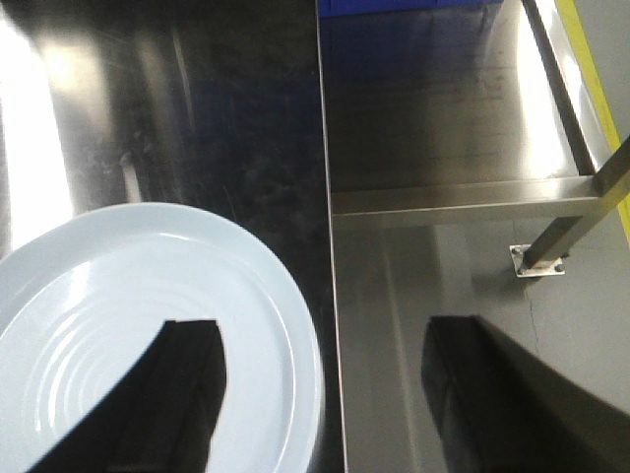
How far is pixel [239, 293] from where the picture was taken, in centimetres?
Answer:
25.5 cm.
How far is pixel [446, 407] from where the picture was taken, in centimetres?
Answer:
9.5 cm.
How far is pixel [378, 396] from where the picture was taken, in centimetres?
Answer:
103.0 cm.
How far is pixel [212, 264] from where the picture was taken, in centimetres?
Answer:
26.2 cm.
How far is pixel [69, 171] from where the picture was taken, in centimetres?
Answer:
30.3 cm.
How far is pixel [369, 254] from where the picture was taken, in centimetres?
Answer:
118.0 cm.
